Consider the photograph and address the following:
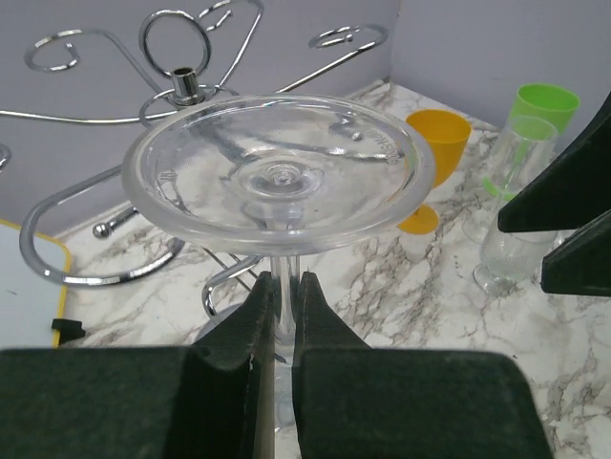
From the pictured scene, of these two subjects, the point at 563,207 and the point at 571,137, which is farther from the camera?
the point at 571,137

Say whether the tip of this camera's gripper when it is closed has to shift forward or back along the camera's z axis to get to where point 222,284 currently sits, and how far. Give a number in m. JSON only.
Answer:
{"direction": "forward", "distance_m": 0.367}

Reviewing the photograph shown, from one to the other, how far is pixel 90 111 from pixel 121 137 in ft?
0.198

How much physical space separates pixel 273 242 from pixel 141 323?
455mm

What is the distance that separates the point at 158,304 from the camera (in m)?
0.495

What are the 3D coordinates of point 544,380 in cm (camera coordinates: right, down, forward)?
(26.9, 16.6, 42.1)

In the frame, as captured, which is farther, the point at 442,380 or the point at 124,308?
the point at 124,308

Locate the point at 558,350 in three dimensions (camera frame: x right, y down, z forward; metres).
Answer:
(0.300, 0.140, 0.445)

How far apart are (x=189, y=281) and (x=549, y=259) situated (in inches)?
18.12

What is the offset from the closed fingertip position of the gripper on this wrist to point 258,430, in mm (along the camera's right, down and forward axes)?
(-3, 17, -81)

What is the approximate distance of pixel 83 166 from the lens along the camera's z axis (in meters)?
0.562

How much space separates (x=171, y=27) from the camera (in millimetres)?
536

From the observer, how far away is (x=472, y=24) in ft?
2.487

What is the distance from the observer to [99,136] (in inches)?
21.74

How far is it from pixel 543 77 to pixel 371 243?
49.6cm

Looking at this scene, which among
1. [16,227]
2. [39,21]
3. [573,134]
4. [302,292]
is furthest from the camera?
[573,134]

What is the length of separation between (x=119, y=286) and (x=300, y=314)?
1.615ft

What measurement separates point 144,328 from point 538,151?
0.540 m

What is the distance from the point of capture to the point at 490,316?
1.567 ft

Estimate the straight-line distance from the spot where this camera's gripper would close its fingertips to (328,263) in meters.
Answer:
0.393

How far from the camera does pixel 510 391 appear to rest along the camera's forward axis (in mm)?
32

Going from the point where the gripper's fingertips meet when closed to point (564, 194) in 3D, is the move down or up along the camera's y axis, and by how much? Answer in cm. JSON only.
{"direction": "up", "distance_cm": 4.1}

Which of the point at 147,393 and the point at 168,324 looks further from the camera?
the point at 168,324

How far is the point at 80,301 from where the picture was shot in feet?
1.641

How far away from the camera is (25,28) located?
0.427 m

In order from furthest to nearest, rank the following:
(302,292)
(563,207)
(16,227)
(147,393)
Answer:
(16,227)
(563,207)
(302,292)
(147,393)

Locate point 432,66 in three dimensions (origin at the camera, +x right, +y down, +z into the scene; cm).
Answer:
(29.1, -39.3, 87.1)
